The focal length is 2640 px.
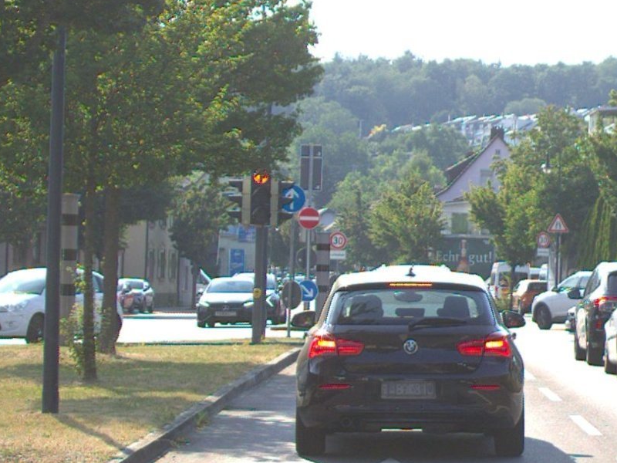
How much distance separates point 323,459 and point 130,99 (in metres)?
9.28

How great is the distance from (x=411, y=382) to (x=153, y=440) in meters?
2.03

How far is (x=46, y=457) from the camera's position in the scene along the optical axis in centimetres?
1761

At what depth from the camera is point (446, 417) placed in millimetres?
19616

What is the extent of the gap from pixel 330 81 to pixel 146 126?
430 inches

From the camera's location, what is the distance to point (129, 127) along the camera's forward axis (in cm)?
3045

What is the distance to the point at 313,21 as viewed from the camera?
1541 inches

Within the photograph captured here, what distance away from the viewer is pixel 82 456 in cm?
1773

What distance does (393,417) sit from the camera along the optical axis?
19.6m

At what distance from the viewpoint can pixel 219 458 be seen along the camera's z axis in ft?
66.1

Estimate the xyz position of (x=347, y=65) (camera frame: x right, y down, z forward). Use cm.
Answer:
(58, -245, 3932)

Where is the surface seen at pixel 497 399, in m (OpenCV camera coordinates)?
(1.41, 1.24, 19.68)

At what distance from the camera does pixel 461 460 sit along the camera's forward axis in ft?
65.2

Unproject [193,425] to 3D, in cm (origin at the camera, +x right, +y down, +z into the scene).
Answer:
(-97, 162, 2232)

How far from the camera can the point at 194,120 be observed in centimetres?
2876
